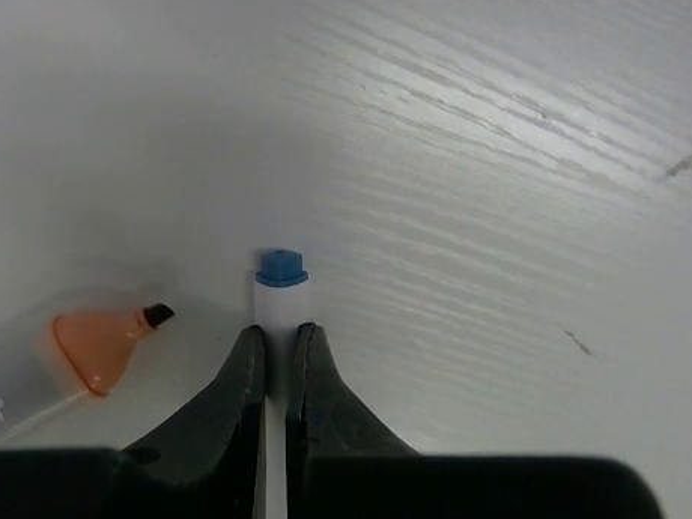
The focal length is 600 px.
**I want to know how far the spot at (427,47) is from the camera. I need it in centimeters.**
roughly 13.9 cm

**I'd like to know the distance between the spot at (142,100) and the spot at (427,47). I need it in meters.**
roughly 0.067 m

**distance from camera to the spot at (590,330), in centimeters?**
roughly 15.6 cm

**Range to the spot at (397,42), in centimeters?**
roughly 13.8 cm

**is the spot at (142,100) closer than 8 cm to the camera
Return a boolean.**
false

